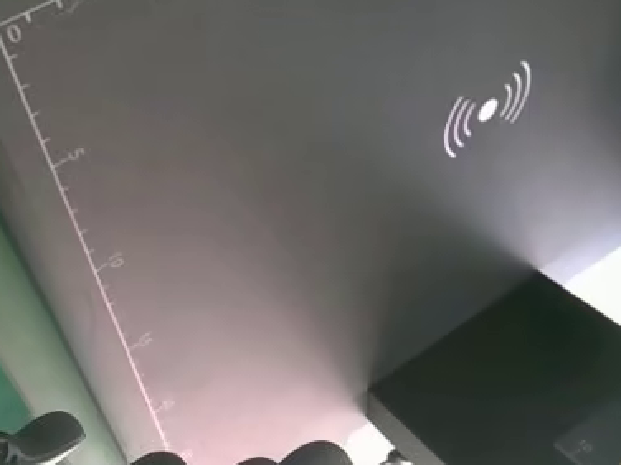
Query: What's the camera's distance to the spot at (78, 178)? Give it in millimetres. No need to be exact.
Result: 235mm.
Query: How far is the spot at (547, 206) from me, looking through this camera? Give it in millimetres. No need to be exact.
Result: 472mm.
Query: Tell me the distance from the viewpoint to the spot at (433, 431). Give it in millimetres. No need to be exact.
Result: 432mm.
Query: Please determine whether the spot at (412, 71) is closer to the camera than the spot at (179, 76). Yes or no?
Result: No.
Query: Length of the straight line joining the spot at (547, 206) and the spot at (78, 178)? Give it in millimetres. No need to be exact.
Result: 322mm.
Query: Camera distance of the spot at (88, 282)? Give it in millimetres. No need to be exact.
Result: 262mm.
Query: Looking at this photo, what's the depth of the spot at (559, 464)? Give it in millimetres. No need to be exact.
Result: 413mm.
